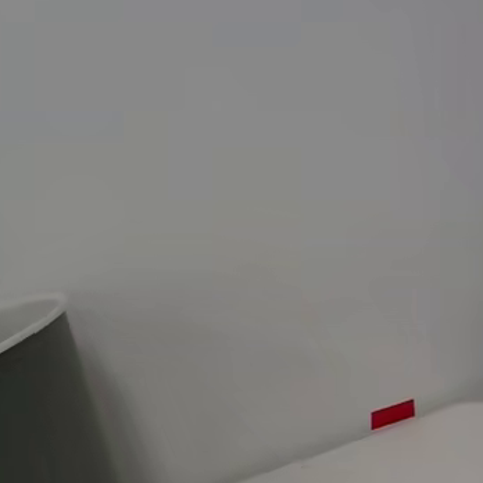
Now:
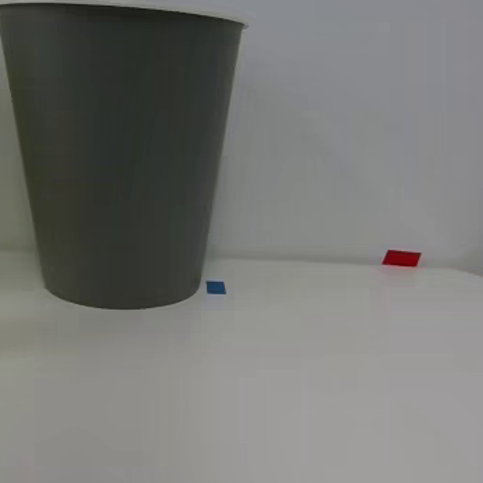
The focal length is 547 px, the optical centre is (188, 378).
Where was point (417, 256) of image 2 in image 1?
[409, 404]
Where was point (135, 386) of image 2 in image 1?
out of view
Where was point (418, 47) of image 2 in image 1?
[303, 200]
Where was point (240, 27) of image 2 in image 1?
[53, 320]
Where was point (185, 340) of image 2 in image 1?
out of view
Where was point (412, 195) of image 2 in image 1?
[373, 346]
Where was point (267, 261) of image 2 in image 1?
out of view
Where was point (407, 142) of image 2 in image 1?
[339, 297]
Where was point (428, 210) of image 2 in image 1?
[399, 354]
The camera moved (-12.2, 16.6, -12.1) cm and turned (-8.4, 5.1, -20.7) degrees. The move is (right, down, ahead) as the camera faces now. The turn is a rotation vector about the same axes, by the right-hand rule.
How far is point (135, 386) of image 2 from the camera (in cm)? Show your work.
In image 1: out of view, so can't triangulate
Estimated depth ≈ 37.4 cm
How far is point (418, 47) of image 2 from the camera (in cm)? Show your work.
In image 1: (303, 200)
Lens distortion: too large to triangulate
Estimated depth ≈ 55.2 cm
